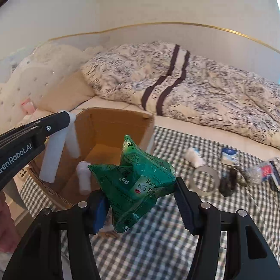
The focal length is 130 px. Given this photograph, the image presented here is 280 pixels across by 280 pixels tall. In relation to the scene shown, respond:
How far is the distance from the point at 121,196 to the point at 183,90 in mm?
658

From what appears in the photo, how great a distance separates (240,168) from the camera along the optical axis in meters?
0.328

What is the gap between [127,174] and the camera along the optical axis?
9.0cm

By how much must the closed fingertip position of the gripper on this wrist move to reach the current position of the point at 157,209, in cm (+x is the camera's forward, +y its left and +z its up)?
(14.4, -3.5, -11.6)

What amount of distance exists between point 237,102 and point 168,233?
2.177 feet

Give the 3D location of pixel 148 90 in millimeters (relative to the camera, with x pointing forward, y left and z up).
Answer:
(629, -41, 247)

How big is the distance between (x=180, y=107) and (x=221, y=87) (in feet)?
1.139

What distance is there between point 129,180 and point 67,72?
1.273 meters

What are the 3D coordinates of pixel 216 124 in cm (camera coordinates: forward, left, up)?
(48.2, -31.4, 6.7)

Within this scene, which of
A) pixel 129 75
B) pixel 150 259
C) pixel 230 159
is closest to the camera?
pixel 150 259

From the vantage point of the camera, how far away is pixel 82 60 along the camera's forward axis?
107.4 centimetres

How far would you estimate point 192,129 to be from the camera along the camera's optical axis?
507 millimetres

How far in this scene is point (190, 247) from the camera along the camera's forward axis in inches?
7.51

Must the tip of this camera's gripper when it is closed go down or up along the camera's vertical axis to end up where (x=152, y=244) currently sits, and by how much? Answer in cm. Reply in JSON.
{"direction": "down", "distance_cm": 16.8}

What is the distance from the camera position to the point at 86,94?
0.793 meters

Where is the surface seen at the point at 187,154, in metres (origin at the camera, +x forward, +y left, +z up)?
(0.361, -0.135, -0.042)

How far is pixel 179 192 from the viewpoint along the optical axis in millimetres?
91

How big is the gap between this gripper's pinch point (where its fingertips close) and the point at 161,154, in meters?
0.289

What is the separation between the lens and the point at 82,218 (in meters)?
0.060

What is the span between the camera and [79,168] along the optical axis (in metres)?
0.322

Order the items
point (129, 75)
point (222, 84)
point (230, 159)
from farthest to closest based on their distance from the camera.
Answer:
point (129, 75) > point (222, 84) > point (230, 159)

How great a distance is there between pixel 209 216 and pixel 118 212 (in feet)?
0.215

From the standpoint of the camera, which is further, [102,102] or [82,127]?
[102,102]

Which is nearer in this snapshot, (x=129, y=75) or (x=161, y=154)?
(x=161, y=154)

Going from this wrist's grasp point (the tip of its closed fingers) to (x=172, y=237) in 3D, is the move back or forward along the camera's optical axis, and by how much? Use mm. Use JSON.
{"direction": "forward", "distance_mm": 87}

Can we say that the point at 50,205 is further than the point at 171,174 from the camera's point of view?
Yes

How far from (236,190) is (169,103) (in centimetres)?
44.2
